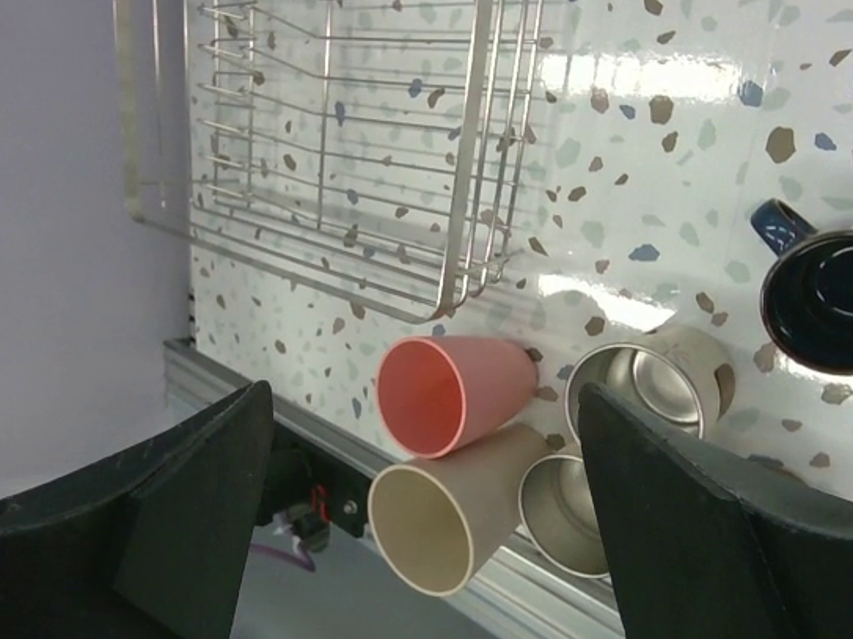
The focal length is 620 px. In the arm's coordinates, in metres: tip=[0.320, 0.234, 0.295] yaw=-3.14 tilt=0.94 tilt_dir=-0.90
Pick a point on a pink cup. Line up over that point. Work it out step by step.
Pink cup: at (446, 391)
Going straight down, the gripper lands at: (740, 287)
Gap right in the picture ≈ -0.176 m
Gap up in the picture ≈ -0.086 m
Picture right, in the arm's axes = (cos(yaw), sin(yaw)) = (cos(-3.14), sin(-3.14)) = (-1.000, -0.002)
Picture up, in the arm's axes = (-sin(yaw), cos(yaw)) = (0.002, -1.000)
Move = gap right × picture right + gap up × picture up = -0.176 × (-1.000, -0.002) + (-0.086) × (0.002, -1.000) = (0.176, 0.086) m
New position = tip + move = (0.320, 0.234) + (0.176, 0.086) = (0.496, 0.320) m
Length of the move = √(0.176² + 0.086²) = 0.196 m
Lined up before the move (within 0.02 m)? 0.196 ≥ 0.02, so no
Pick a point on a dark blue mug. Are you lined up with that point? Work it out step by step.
Dark blue mug: at (842, 289)
Going straight down, the gripper lands at: (740, 287)
Gap right in the picture ≈ 0.052 m
Gap up in the picture ≈ 0.004 m
Picture right, in the arm's axes = (cos(yaw), sin(yaw)) = (cos(-3.14), sin(-3.14)) = (-1.000, -0.002)
Picture up, in the arm's axes = (-sin(yaw), cos(yaw)) = (0.002, -1.000)
Move = gap right × picture right + gap up × picture up = 0.052 × (-1.000, -0.002) + 0.004 × (0.002, -1.000) = (-0.052, -0.004) m
New position = tip + move = (0.320, 0.234) + (-0.052, -0.004) = (0.268, 0.230) m
Length of the move = √((-0.052)² + (-0.004)²) = 0.052 m
Lined up (within 0.02 m)? 0.052 ≥ 0.02, so no
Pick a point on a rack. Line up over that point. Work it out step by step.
Rack: at (360, 137)
Going straight down, the gripper lands at: (740, 287)
Gap right in the picture ≈ -0.311 m
Gap up in the picture ≈ 0.104 m
Picture right, in the arm's axes = (cos(yaw), sin(yaw)) = (cos(-3.14), sin(-3.14)) = (-1.000, -0.002)
Picture up, in the arm's axes = (-sin(yaw), cos(yaw)) = (0.002, -1.000)
Move = gap right × picture right + gap up × picture up = -0.311 × (-1.000, -0.002) + 0.104 × (0.002, -1.000) = (0.311, -0.103) m
New position = tip + move = (0.320, 0.234) + (0.311, -0.103) = (0.631, 0.131) m
Length of the move = √(0.311² + (-0.103)²) = 0.328 m
Lined up before the move (within 0.02 m)? 0.328 ≥ 0.02, so no
